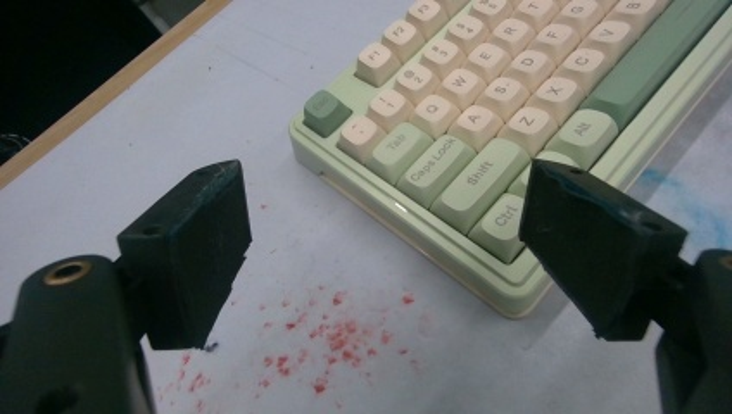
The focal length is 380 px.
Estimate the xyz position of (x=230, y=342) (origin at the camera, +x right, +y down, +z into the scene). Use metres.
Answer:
(-0.063, 0.063, 0.174)

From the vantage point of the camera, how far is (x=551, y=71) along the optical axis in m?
0.162

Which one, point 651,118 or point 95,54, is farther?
point 95,54

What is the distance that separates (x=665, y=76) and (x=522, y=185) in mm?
78

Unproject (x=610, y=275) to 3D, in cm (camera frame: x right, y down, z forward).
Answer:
(4.9, 1.4, 7.5)

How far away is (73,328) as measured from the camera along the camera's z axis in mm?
56

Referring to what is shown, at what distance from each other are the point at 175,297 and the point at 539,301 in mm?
126

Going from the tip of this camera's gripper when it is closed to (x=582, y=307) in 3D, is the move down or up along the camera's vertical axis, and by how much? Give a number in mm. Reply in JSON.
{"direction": "down", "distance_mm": 27}

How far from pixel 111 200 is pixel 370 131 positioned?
20.6 cm

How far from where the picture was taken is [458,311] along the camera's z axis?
0.489 ft

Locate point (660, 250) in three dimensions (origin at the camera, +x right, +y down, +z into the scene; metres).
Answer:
(0.054, 0.008, 0.068)

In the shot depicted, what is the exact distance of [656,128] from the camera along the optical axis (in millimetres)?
141

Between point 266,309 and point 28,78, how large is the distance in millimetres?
1654

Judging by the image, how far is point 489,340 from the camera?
0.140 meters

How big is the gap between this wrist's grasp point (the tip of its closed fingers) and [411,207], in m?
0.046

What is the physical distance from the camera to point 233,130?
0.850ft

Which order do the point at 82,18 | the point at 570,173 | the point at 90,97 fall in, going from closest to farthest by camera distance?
the point at 570,173 < the point at 90,97 < the point at 82,18

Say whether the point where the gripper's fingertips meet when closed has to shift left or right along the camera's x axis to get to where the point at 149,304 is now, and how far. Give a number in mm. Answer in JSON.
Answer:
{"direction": "left", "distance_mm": 47}

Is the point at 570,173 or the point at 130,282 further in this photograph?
the point at 570,173

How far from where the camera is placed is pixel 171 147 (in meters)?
0.272

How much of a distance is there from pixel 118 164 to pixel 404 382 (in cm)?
26.5

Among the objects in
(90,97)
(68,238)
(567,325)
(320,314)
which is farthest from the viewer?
(90,97)

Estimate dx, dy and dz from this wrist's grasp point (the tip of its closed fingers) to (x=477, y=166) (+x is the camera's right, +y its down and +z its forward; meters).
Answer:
(0.038, -0.011, 0.038)

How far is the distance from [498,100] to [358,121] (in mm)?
61

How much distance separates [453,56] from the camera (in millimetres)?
176

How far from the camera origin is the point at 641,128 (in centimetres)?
14.1

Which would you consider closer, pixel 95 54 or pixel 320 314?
pixel 320 314
